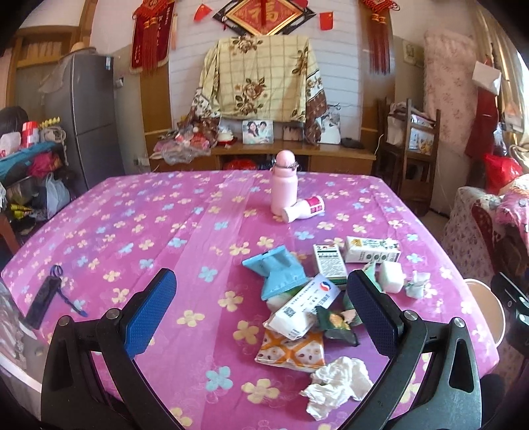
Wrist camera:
Lengthwise, the pink flask seen at <285, 166> comes in at around 5.7 inches.
The pink flask seen at <285, 166> is roughly 2.6 inches across.
Relative to the camera, the blue packet seen at <281, 271> sits at a depth of 11.9 inches.
Along the camera's viewing axis, the white bottle seen at <311, 206> is 19.7 inches out.
